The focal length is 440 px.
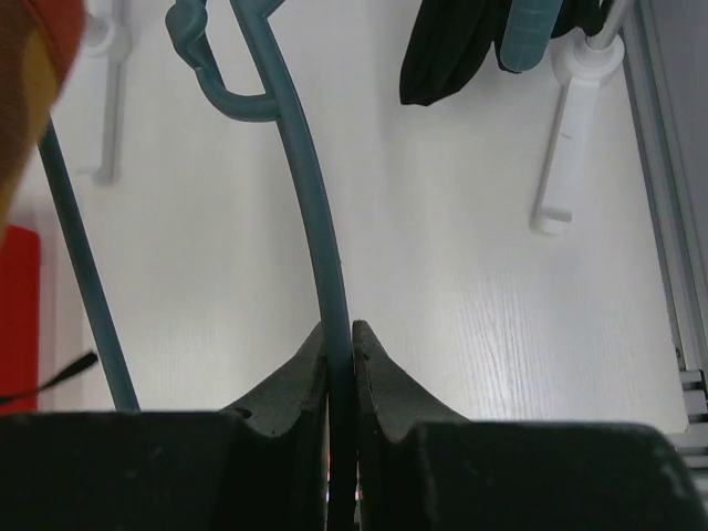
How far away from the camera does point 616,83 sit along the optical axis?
439mm

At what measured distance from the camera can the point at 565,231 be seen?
0.427 metres

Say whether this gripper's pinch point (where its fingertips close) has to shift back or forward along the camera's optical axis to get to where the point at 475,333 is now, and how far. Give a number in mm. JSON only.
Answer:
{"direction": "forward", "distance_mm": 282}

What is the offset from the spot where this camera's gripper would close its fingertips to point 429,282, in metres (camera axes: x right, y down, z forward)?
(0.081, -0.006, 0.295)

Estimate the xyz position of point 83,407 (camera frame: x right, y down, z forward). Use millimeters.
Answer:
(-303, 155, 480)

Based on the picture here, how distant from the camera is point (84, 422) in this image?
0.034m

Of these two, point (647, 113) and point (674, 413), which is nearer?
point (674, 413)

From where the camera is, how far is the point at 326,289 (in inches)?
4.27

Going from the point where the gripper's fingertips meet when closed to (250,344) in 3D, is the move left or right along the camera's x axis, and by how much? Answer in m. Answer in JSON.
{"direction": "left", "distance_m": 0.106}

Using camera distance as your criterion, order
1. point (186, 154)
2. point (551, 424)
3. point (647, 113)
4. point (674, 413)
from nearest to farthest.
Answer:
point (551, 424) → point (674, 413) → point (647, 113) → point (186, 154)

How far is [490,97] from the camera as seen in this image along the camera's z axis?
18.07 inches

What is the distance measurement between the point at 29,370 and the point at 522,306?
1.755 feet

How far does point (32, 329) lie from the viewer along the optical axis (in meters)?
0.487

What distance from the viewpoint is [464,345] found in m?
0.431

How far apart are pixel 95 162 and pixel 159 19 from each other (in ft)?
0.649

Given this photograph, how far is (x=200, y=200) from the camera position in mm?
491

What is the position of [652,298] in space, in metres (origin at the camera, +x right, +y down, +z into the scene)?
(0.285, 0.028, 0.410)

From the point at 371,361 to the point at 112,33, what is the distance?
58.2cm

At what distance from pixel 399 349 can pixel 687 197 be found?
318 mm

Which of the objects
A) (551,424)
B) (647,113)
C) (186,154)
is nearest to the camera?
(551,424)

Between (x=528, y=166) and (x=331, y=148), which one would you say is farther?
(x=331, y=148)

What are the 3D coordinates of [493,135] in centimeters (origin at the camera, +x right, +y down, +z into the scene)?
(14.7, -14.0, 45.3)

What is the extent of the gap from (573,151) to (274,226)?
0.314 metres

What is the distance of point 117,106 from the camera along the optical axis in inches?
20.57

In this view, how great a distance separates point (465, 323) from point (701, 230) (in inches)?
9.55

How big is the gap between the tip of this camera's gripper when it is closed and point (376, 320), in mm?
301

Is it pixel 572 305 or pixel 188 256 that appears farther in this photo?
pixel 188 256
